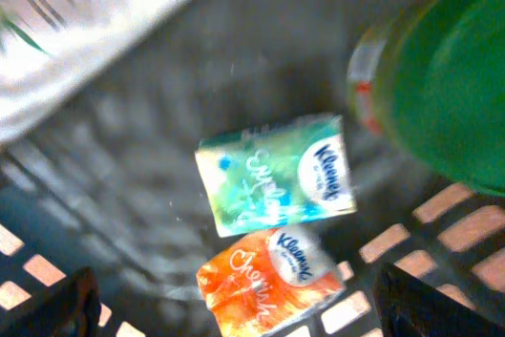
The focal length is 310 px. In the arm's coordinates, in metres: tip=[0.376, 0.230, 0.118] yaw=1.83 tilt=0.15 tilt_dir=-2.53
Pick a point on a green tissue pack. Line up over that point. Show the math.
Green tissue pack: at (277, 186)
Where the gripper would land: (243, 197)
Offset right in the image ~ 0.017 m
Offset up in the image ~ 0.006 m
Image right, in the arm's axes = (cos(yaw), sin(yaw)) = (cos(1.83), sin(1.83)) = (-0.256, 0.967)
Image up, in the arm's axes = (-sin(yaw), cos(yaw)) = (-0.967, -0.256)
Move = offset right * image right + offset up * image up = 0.017 * (-0.256, 0.967) + 0.006 * (-0.967, -0.256) = (-0.010, 0.015) m
Goal = tip + move = (0.376, 0.230) + (-0.010, 0.015) = (0.366, 0.245) m
Distance to move = sqrt((-0.010)**2 + 0.015**2) = 0.018 m
Lined up to begin with (within 0.02 m)? 0.018 < 0.02, so yes
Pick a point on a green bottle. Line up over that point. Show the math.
Green bottle: at (467, 86)
Where the gripper would land: (243, 197)
Offset right in the image ~ 0.063 m
Offset up in the image ~ 0.058 m
Image right, in the arm's axes = (cos(yaw), sin(yaw)) = (cos(1.83), sin(1.83)) = (-0.256, 0.967)
Image up, in the arm's axes = (-sin(yaw), cos(yaw)) = (-0.967, -0.256)
Move = offset right * image right + offset up * image up = 0.063 * (-0.256, 0.967) + 0.058 * (-0.967, -0.256) = (-0.072, 0.046) m
Goal = tip + move = (0.376, 0.230) + (-0.072, 0.046) = (0.304, 0.276) m
Distance to move = sqrt((-0.072)**2 + 0.046**2) = 0.085 m
Lined up to begin with (within 0.02 m)? 0.085 >= 0.02, so no
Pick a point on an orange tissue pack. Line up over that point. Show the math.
Orange tissue pack: at (265, 281)
Where the gripper would land: (243, 197)
Offset right in the image ~ 0.013 m
Offset up in the image ~ -0.049 m
Image right, in the arm's axes = (cos(yaw), sin(yaw)) = (cos(1.83), sin(1.83)) = (-0.256, 0.967)
Image up, in the arm's axes = (-sin(yaw), cos(yaw)) = (-0.967, -0.256)
Move = offset right * image right + offset up * image up = 0.013 * (-0.256, 0.967) + (-0.049) * (-0.967, -0.256) = (0.044, 0.025) m
Goal = tip + move = (0.376, 0.230) + (0.044, 0.025) = (0.420, 0.255) m
Distance to move = sqrt(0.044**2 + 0.025**2) = 0.051 m
Lined up to begin with (within 0.02 m)? 0.051 >= 0.02, so no
